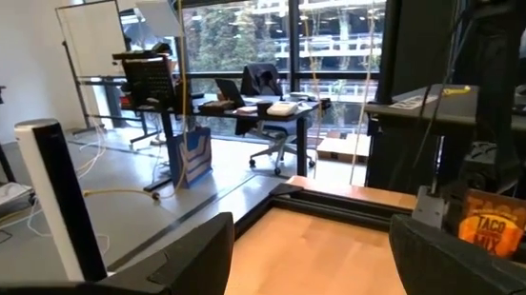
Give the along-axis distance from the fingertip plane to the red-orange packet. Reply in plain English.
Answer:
Along where the gripper points, the separation between its tips and the red-orange packet is 29.4 centimeters.
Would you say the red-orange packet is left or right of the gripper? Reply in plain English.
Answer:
Relative to my fingers, the red-orange packet is on my right.
